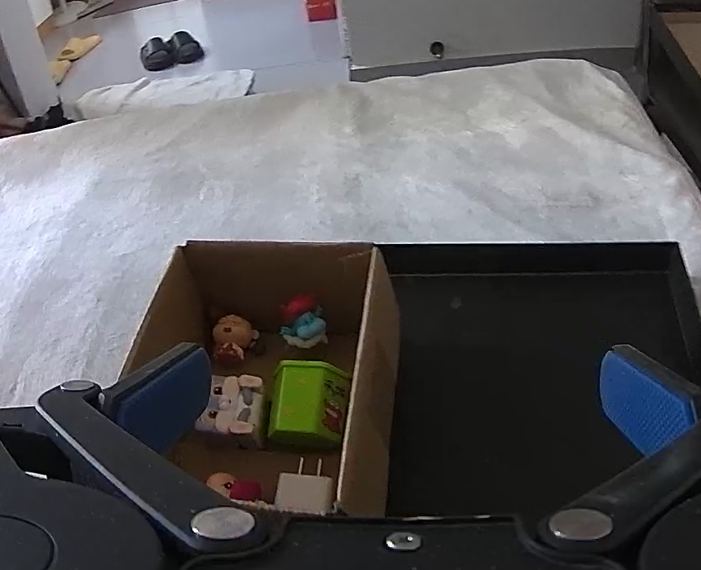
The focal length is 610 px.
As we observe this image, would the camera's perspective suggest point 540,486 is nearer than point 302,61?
Yes

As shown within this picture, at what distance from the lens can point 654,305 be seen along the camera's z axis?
17.59 inches

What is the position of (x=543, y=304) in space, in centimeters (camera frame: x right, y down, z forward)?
(15.3, 1.8, 46.8)

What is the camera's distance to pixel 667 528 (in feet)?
0.18

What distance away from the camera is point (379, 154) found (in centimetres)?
67.3

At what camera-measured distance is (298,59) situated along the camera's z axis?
77.87 inches

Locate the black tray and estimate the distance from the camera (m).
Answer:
[539, 367], 0.428 m

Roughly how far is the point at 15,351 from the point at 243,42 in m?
1.92

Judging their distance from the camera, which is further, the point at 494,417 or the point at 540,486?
the point at 494,417

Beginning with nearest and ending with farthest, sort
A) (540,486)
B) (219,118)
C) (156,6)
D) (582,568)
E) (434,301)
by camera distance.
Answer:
(582,568), (540,486), (434,301), (219,118), (156,6)

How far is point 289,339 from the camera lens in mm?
446

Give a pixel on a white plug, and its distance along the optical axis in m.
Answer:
(302, 489), 0.374 m

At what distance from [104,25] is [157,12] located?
11.39 inches

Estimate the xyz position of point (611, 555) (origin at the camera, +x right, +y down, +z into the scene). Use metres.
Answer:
(0.026, 0.029, 0.054)

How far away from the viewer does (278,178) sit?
2.202 ft

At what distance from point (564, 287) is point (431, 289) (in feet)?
0.36

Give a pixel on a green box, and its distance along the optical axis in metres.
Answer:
[306,404], 0.379 metres

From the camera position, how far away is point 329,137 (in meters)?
0.72

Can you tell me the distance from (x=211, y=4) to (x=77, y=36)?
26.53 inches

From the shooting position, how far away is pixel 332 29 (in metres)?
2.13
